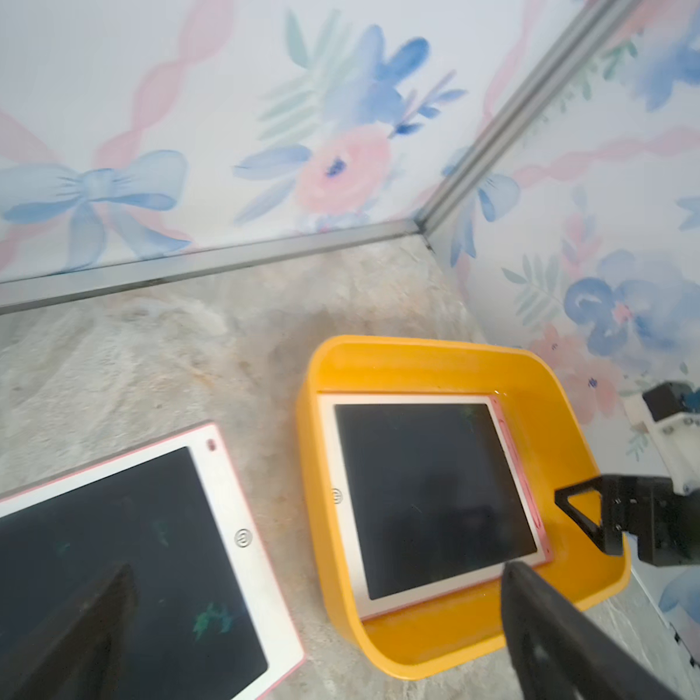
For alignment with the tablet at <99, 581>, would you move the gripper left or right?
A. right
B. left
B

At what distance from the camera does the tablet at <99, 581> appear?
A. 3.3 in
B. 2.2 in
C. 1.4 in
A

